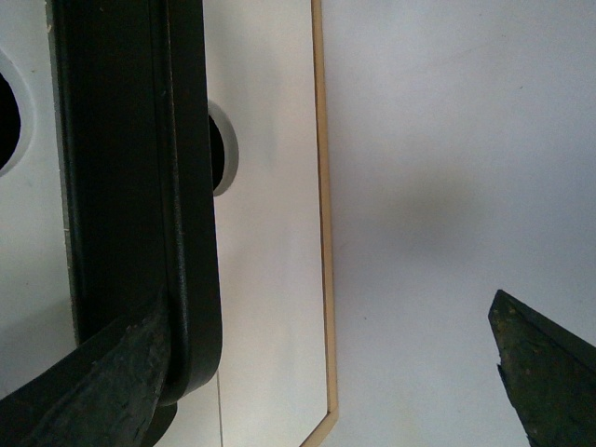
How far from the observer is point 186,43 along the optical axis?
9.4cm

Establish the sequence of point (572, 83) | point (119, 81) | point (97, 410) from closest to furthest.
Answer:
point (97, 410)
point (119, 81)
point (572, 83)

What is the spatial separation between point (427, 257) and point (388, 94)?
0.100 m

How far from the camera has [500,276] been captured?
20.1cm

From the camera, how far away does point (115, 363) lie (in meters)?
0.070

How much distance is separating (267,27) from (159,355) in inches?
6.49

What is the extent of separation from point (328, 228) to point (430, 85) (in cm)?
10.5

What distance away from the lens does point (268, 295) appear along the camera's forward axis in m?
0.182

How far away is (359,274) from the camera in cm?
24.1

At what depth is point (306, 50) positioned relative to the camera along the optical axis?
222mm

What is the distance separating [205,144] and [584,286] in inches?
7.63

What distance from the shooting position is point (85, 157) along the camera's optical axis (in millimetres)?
96

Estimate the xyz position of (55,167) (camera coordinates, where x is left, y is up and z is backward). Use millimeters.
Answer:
(64, 16, -97)

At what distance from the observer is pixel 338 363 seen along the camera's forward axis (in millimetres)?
253

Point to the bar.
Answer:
[140, 185]

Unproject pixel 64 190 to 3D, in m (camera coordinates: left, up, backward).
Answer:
(0.061, 0.010, -0.097)

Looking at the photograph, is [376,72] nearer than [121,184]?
No

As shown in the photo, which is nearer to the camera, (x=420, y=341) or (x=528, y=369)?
(x=528, y=369)
